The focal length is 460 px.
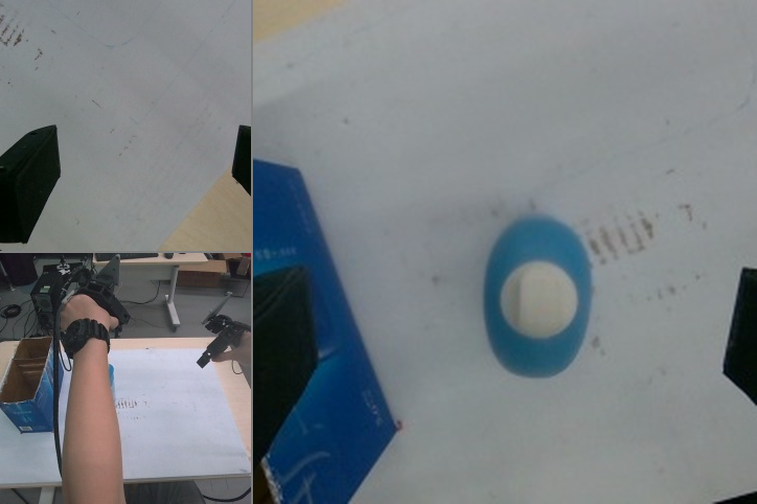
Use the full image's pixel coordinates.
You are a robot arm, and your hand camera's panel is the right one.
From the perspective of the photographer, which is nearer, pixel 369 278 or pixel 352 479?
pixel 352 479

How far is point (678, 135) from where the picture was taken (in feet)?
1.224

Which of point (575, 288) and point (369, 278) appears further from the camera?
point (369, 278)

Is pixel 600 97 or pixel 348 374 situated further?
pixel 600 97

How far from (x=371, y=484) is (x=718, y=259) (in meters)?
0.358

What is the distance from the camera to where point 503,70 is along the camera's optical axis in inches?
14.76

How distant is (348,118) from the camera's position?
15.05 inches

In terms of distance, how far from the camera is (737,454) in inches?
15.39

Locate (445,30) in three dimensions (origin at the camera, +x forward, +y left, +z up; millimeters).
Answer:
(375, 50, 184)

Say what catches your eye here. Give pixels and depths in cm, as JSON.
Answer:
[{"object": "white cap", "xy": [537, 297], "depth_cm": 19.3}, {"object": "carton", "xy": [338, 376], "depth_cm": 33.2}]

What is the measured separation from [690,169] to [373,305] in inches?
11.29

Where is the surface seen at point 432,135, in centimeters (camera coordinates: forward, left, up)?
(38.0, 6.1, 9.8)

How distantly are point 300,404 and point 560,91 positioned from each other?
300 millimetres

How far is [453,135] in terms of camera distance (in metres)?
0.380

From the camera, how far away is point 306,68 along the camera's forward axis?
38.2 centimetres

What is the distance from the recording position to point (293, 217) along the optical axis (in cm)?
34.7

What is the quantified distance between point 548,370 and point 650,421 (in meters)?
0.208

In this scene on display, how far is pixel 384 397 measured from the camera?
1.292 feet
